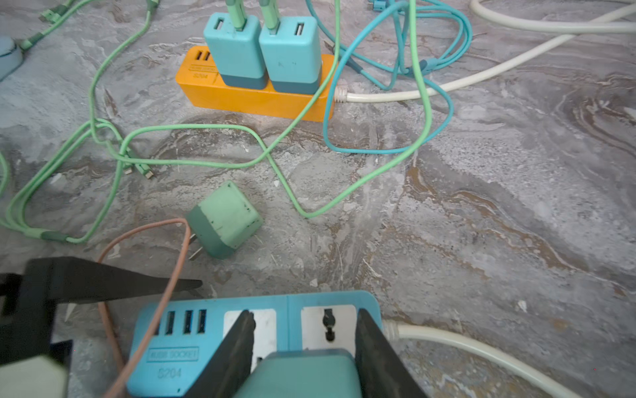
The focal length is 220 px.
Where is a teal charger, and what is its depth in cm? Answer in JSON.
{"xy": [303, 375], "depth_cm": 7.3}
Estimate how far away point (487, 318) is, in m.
0.15
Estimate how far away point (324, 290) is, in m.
0.17
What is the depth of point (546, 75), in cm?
21.2
